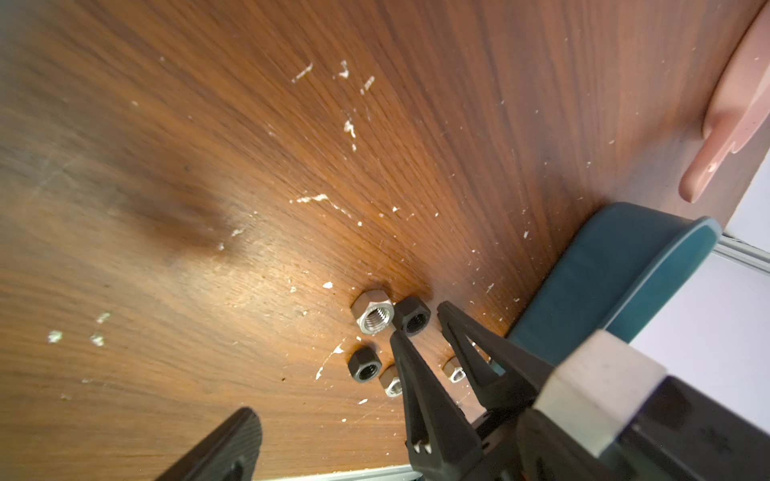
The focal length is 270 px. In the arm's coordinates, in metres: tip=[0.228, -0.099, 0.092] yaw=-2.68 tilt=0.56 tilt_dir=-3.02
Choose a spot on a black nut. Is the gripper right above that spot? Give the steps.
Black nut: pixel (365, 364)
Where the gripper would land: (314, 284)
Offset right in the picture: about 0.020 m
Offset up in the picture: about -0.069 m
Picture right, in the arm's axes = (cos(yaw), sin(yaw)) = (cos(-2.68), sin(-2.68)) = (-0.895, -0.445)
Picture up, in the arm's axes = (-sin(yaw), cos(yaw)) = (0.445, -0.895)
Move = offset right * picture right + offset up * picture up = 0.020 * (-0.895, -0.445) + (-0.069) * (0.445, -0.895) = (-0.049, 0.053) m
New position = tip + move = (0.228, -0.099) + (-0.049, 0.053) = (0.179, -0.046) m
Distance to move = sqrt((-0.049)^2 + 0.053^2) = 0.072 m
Lined up (within 0.02 m)? 0.072 >= 0.02, so no
